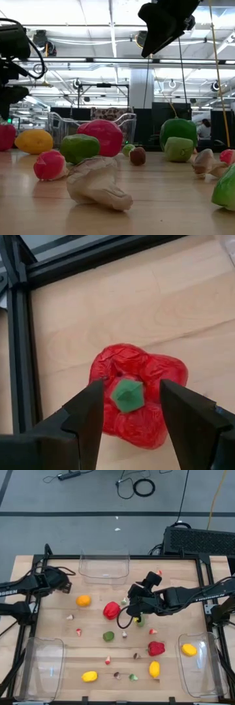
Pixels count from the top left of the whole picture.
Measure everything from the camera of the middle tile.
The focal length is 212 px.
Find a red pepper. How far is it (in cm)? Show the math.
Pixel: (132, 397)
Endpoints: (115, 435), (146, 353)
Size in pixels = sqrt((146 - 115)^2 + (435 - 353)^2) = 88 px
Physical size ≈ 5.5 cm
Depth = focal length * physical size / size in pixels = 212 * 5.5 / 88 = 13.2 cm
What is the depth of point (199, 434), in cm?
6.6
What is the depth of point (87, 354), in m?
0.218
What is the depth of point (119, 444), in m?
0.184
